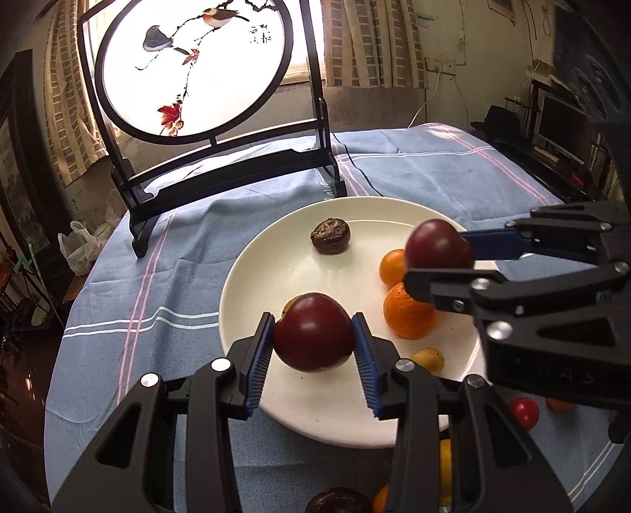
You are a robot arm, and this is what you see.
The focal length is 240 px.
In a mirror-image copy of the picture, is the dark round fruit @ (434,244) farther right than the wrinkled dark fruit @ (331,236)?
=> no
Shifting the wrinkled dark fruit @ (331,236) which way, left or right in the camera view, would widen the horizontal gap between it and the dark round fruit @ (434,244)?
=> left
